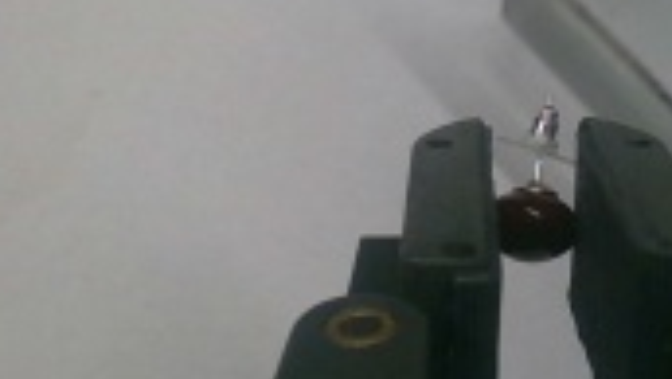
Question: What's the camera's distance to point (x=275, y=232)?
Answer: Approximately 198 millimetres.

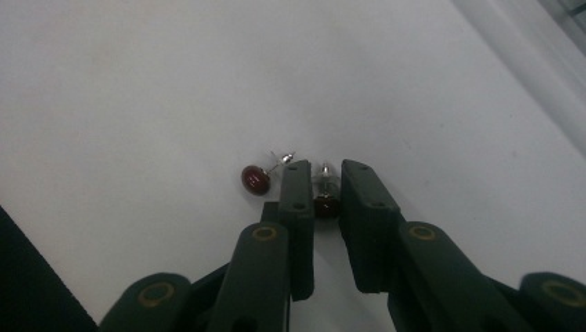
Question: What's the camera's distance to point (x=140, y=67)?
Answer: Approximately 111 millimetres.

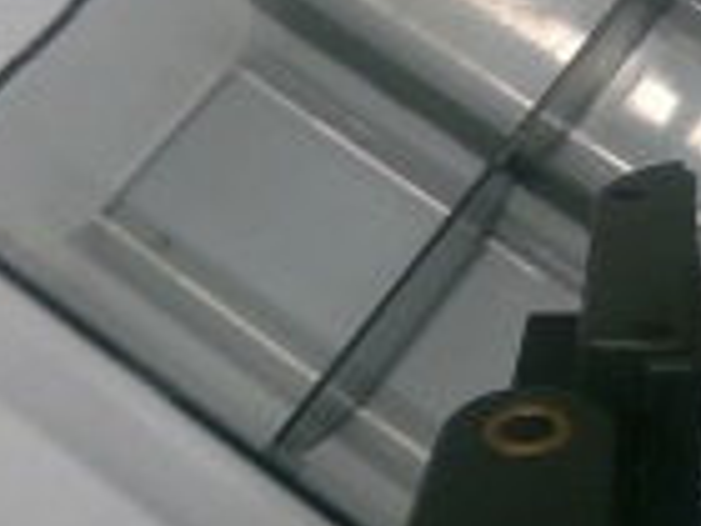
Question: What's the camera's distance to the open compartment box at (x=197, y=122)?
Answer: Approximately 214 millimetres.

